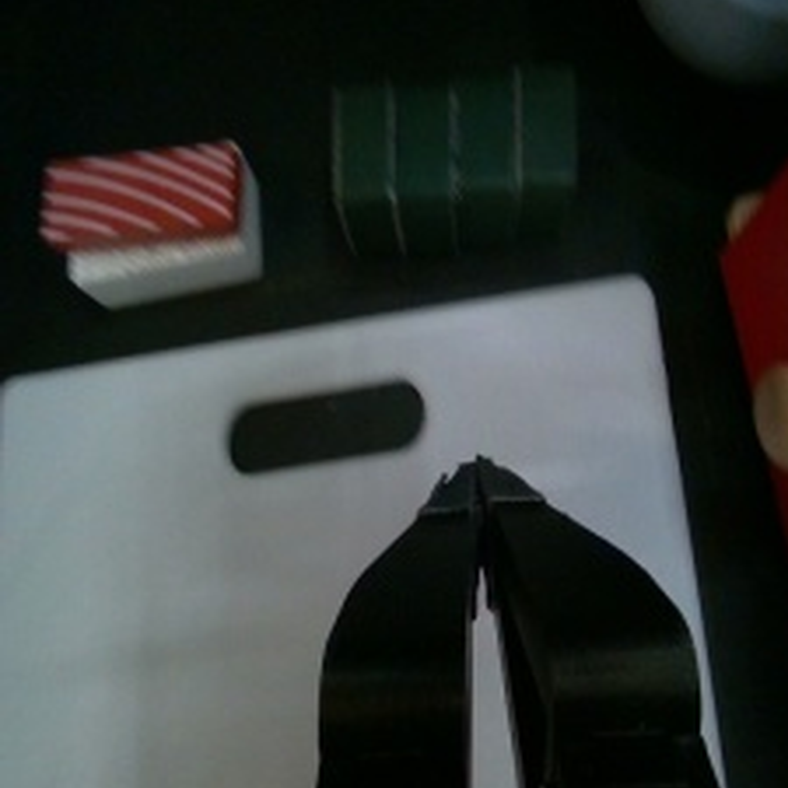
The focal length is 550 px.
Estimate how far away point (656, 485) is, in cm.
20.9
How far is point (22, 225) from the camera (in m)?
0.253
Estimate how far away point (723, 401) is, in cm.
21.4
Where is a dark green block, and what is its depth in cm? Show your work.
Location: (362, 117)
Endpoints: (333, 171), (393, 169)
Span in pixels = √((393 - 333)² + (171 - 169)²) = 60 px
True span ≈ 2.3 cm
Depth = focal length · true span / span in pixels = 550 · 2.3 / 60 = 21.1 cm
